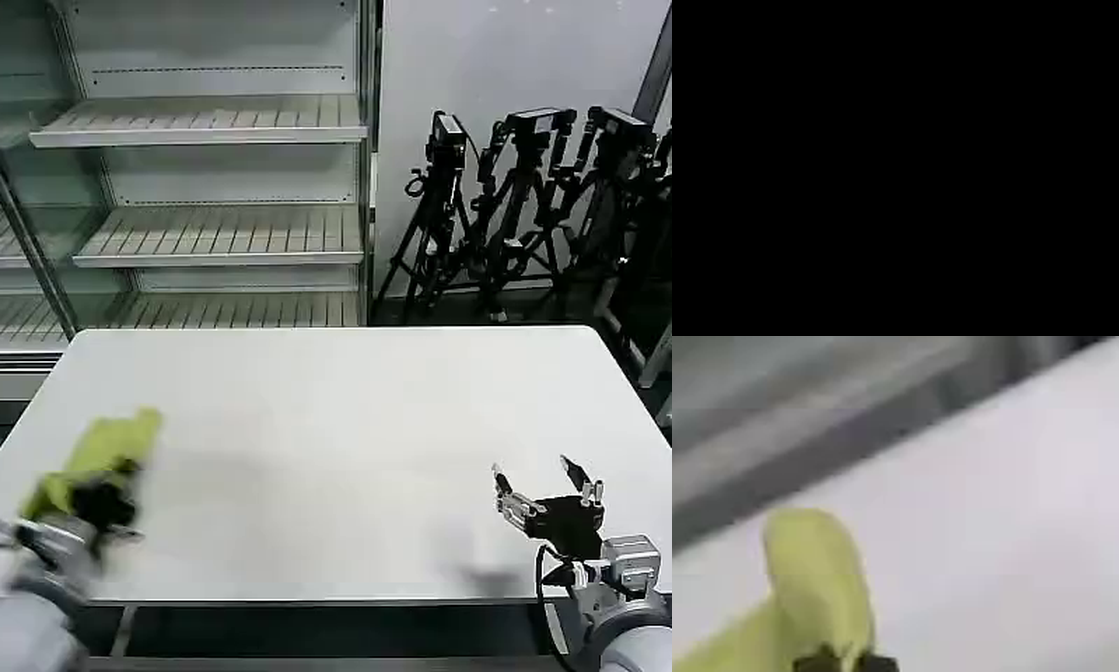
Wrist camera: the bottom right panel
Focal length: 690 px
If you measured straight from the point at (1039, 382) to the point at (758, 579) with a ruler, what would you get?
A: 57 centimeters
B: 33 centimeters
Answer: B
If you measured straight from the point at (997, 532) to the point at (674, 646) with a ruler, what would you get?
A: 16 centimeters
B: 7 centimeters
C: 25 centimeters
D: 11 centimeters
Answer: C
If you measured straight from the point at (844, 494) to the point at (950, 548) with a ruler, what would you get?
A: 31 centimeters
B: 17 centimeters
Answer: B
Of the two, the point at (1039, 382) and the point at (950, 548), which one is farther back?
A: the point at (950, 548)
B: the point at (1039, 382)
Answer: B
